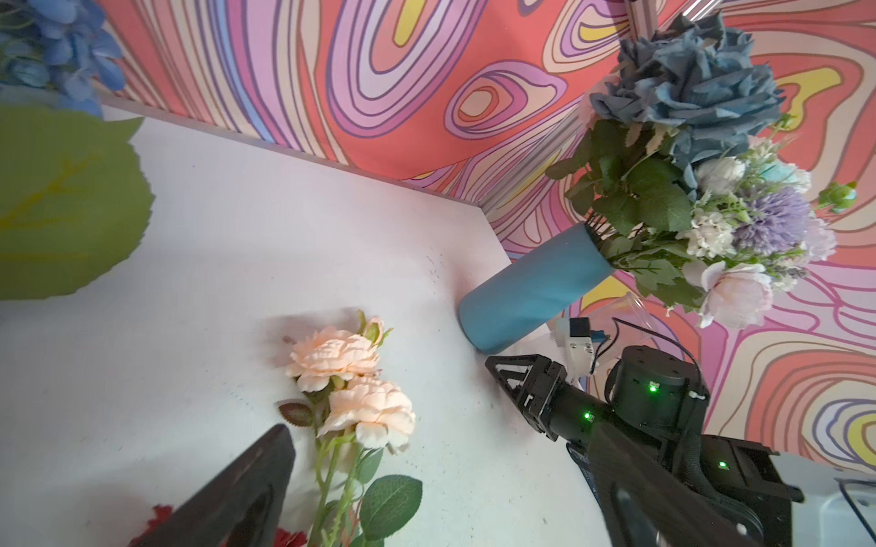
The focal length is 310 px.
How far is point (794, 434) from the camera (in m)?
0.494
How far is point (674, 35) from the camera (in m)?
0.296
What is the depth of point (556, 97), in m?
0.637
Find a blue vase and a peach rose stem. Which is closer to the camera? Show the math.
Blue vase: pixel (534, 288), depth ≈ 39.3 cm
Peach rose stem: pixel (350, 379), depth ≈ 24.0 cm
Compare the depths: 24.0 < 39.3
Answer: peach rose stem
